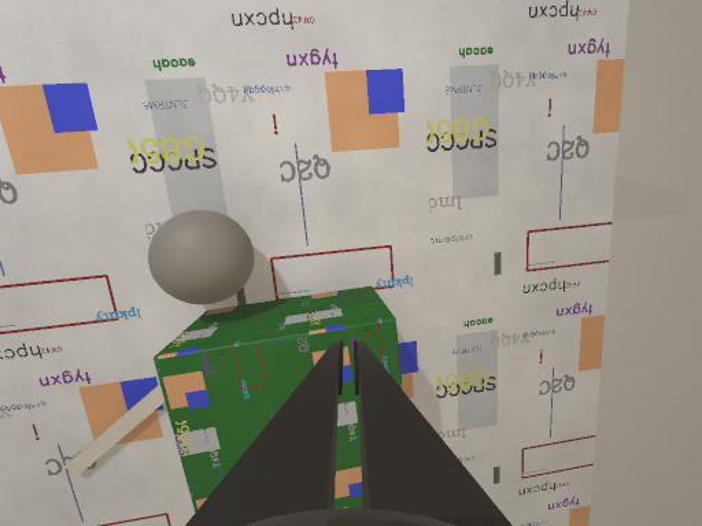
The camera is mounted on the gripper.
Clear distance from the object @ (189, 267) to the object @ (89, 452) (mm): 67 mm
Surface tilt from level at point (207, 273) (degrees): 24°
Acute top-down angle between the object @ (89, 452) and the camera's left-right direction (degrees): 40°
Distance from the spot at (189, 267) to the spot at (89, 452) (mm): 187 mm
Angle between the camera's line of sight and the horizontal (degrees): 78°
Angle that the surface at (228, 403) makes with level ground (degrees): 0°
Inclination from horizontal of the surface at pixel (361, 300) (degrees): 90°
